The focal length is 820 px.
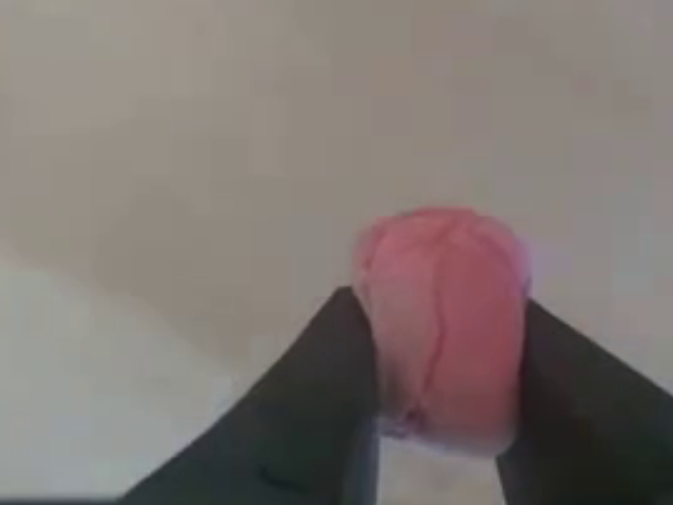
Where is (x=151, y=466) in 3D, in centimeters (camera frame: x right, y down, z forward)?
(-4.2, 4.8, 19.2)

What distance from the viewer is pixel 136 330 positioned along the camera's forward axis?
18.1cm

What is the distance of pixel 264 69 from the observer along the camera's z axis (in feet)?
0.529

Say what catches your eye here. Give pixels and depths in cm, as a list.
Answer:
- pink berry [443, 317]: 9.0 cm

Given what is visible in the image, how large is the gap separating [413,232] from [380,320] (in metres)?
0.012

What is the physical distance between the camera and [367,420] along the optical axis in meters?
0.073

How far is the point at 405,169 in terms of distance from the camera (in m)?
0.165

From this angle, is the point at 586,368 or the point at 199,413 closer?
the point at 586,368

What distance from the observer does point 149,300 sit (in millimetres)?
179

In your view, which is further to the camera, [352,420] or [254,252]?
[254,252]

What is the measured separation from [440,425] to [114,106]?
0.107 m

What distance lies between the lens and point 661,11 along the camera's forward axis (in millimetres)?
151

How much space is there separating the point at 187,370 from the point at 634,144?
0.347 feet

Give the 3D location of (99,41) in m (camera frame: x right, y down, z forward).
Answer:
(-0.047, -0.042, 0.162)

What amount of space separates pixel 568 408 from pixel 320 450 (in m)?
0.023

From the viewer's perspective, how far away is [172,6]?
0.159m

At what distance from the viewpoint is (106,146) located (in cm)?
16.9

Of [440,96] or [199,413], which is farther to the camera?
[199,413]
